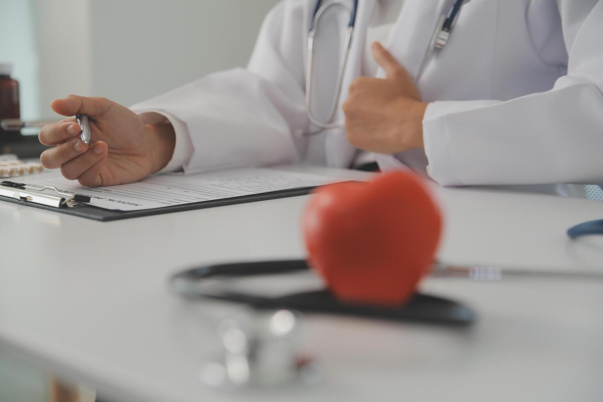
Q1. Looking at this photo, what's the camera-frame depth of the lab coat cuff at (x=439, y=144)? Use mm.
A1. about 822 mm

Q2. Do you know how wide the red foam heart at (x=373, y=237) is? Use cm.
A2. about 7.2 cm

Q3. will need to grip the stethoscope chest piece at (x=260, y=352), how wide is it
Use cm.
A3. about 4.6 cm

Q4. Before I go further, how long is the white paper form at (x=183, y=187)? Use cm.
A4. about 28.3 cm

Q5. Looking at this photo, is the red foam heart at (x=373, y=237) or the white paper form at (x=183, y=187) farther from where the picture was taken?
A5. the white paper form

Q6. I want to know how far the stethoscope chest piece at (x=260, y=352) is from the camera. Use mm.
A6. about 415 mm

